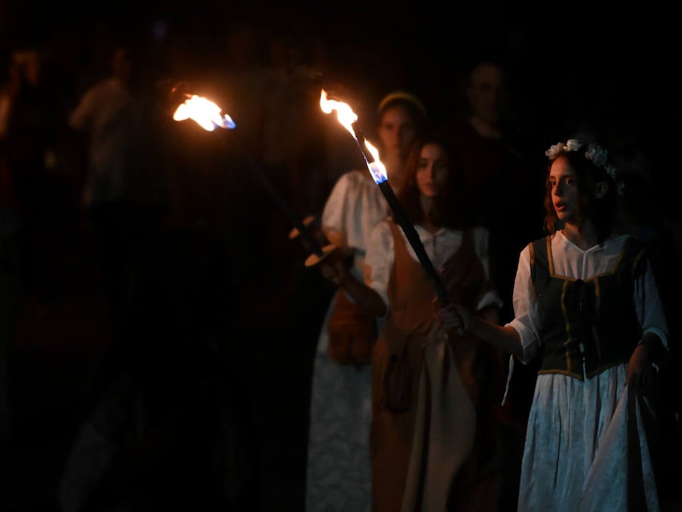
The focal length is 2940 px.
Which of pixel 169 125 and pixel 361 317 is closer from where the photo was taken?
pixel 361 317

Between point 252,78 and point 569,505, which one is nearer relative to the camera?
point 569,505

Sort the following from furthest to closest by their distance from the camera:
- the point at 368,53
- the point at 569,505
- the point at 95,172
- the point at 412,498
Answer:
the point at 368,53
the point at 95,172
the point at 412,498
the point at 569,505

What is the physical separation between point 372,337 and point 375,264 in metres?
0.61

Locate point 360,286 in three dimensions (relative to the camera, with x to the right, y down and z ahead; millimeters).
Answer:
(85, 131, 12727)

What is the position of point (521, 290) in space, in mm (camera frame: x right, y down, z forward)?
(665, 128, 10823)

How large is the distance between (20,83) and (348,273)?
1385 centimetres

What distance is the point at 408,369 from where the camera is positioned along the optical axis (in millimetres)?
12705

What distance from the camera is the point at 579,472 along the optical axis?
1047cm

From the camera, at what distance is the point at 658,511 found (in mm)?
10372

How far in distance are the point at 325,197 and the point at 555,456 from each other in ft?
43.1

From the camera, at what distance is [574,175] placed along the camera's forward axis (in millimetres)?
10449

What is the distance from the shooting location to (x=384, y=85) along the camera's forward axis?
25674 millimetres

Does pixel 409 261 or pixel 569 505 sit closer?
pixel 569 505

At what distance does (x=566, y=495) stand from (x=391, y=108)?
162 inches

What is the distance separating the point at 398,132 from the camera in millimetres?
14072

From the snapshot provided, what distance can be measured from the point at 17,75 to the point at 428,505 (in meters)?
14.1

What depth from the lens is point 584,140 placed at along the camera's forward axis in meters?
10.7

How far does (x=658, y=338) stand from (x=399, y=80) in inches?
671

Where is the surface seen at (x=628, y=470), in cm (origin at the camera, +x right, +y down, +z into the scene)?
(100, 75, 1022)

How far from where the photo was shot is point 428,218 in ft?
42.2

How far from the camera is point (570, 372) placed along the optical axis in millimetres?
10535

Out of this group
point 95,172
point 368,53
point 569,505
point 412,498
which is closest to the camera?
point 569,505
